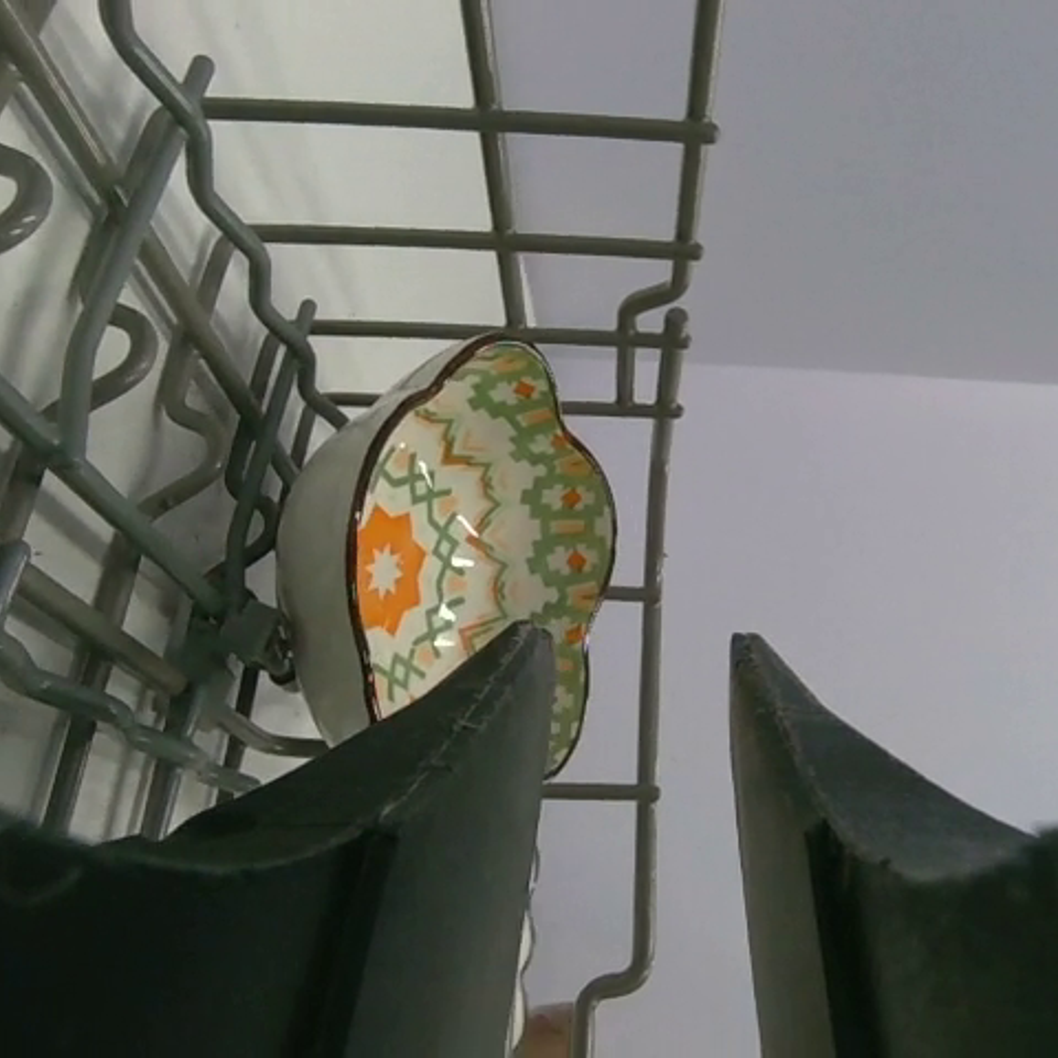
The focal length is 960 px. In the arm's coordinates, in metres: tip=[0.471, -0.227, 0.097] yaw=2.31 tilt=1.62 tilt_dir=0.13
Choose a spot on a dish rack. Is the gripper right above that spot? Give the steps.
Dish rack: pixel (197, 737)
Spot straight below the gripper: (119, 645)
Offset right in the picture ≈ -0.036 m (measured in the arm's xy plane; from this camera angle, the point appears right of the landing spot)
Offset up in the picture ≈ 0.019 m (measured in the arm's xy plane; from this camera angle, the point appears below the landing spot)
Picture right, in the arm's axes = (cos(yaw), sin(yaw)) = (cos(2.31), sin(2.31)) = (-0.674, 0.739)
Picture up, in the arm's axes = (-sin(yaw), cos(yaw)) = (-0.739, -0.674)
Move = offset right × picture right + offset up × picture up = -0.036 × (-0.674, 0.739) + 0.019 × (-0.739, -0.674) = (0.010, -0.039) m
New position = tip + move = (0.471, -0.227) + (0.010, -0.039) = (0.481, -0.266) m
Distance to move = √(0.010² + (-0.039)²) = 0.040 m
Lined up (within 0.02 m)? 0.040 ≥ 0.02, so no
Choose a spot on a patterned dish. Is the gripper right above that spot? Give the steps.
Patterned dish: pixel (450, 508)
Spot straight below the gripper: (119, 645)
Offset right in the picture ≈ -0.053 m (measured in the arm's xy plane; from this camera angle, the point appears right of the landing spot)
Offset up in the picture ≈ -0.027 m (measured in the arm's xy plane; from this camera angle, the point appears above the landing spot)
Picture right, in the arm's axes = (cos(yaw), sin(yaw)) = (cos(2.31), sin(2.31)) = (-0.674, 0.739)
Picture up, in the arm's axes = (-sin(yaw), cos(yaw)) = (-0.739, -0.674)
Move = offset right × picture right + offset up × picture up = -0.053 × (-0.674, 0.739) + (-0.027) × (-0.739, -0.674) = (0.056, -0.021) m
New position = tip + move = (0.471, -0.227) + (0.056, -0.021) = (0.527, -0.248) m
Distance to move = √(0.056² + (-0.021)²) = 0.060 m
Lined up (within 0.02 m)? 0.060 ≥ 0.02, so no
